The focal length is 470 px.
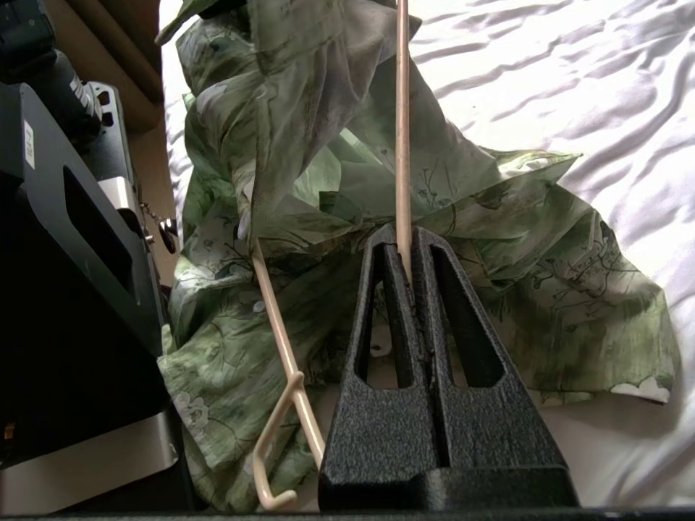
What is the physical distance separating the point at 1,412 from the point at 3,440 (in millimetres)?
28

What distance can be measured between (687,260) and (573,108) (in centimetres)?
20.2

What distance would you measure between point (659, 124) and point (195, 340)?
1.626 feet

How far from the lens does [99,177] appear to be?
0.603m

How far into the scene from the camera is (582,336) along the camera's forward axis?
1.118 feet

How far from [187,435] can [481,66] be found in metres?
0.506

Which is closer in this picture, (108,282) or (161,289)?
(108,282)

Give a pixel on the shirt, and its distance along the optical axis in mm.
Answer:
(558,304), 344 mm

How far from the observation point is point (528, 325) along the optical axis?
13.98 inches

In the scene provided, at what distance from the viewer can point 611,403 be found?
1.087 ft

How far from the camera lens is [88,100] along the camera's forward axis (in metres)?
0.647

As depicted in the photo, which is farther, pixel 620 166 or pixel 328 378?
pixel 620 166

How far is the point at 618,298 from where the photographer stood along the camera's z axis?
33.4 centimetres

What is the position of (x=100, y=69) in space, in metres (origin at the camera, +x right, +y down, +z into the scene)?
(-0.720, -0.557, 1.397)

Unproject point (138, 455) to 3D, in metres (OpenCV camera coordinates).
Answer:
(-0.181, 0.169, 0.412)

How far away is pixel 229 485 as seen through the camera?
1.246 ft

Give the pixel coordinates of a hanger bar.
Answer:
(402, 130)

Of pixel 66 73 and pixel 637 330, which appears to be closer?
pixel 637 330

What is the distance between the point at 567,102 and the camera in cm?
48.9
